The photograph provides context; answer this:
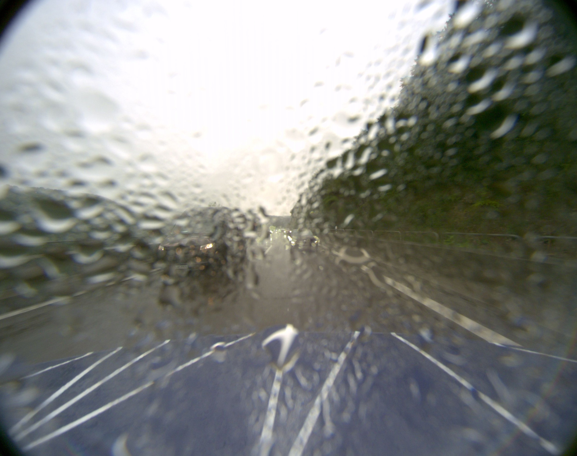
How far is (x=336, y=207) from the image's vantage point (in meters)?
41.1

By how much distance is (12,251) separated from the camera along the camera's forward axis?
5155mm

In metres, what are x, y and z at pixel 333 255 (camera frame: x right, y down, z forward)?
(2.42, 1.38, 11.20)

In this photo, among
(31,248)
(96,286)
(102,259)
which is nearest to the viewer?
(31,248)

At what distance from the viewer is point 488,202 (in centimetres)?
1753

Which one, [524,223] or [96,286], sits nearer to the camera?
[96,286]

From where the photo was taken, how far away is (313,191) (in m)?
66.6

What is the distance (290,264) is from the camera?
29.0 ft

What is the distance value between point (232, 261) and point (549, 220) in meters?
21.1

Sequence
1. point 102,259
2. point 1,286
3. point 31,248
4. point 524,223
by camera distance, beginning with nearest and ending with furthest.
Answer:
point 1,286
point 31,248
point 102,259
point 524,223

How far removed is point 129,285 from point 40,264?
84.7 inches

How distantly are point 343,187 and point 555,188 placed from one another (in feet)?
97.3

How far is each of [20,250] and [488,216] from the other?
27963 mm

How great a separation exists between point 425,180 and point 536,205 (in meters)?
13.9

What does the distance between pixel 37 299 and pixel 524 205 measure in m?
27.8

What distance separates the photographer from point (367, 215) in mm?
33060

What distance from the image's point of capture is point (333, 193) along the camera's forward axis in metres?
47.4

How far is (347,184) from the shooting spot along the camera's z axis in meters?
36.5

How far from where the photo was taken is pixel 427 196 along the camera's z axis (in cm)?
2603

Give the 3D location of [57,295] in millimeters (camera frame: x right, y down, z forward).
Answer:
(-6213, 1736, 5414)

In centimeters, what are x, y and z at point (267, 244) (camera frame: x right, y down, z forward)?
(-223, 141, 2028)

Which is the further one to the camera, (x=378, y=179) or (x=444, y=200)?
(x=378, y=179)

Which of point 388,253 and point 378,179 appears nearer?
point 388,253
